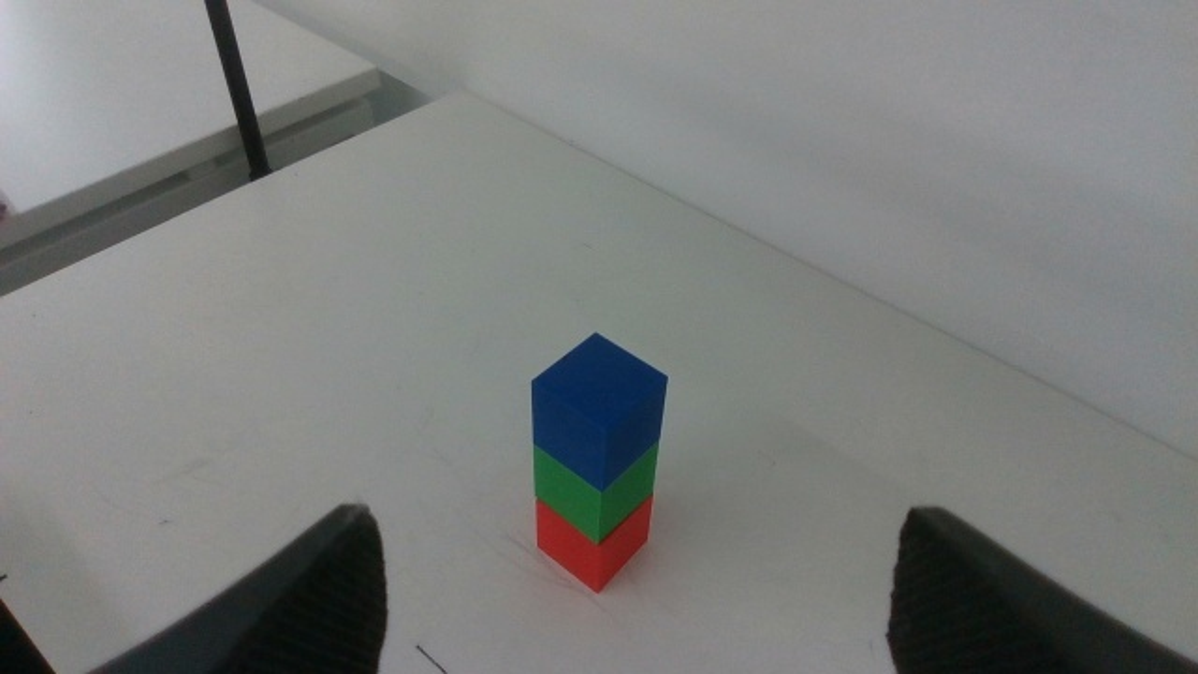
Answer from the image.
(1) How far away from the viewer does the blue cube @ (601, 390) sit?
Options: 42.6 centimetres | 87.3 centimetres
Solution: 42.6 centimetres
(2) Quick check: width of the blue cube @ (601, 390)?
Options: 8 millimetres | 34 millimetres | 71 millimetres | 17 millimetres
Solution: 71 millimetres
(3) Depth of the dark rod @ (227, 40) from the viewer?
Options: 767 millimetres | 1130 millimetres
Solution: 767 millimetres
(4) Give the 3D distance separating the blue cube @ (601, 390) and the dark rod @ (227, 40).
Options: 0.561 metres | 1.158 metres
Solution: 0.561 metres
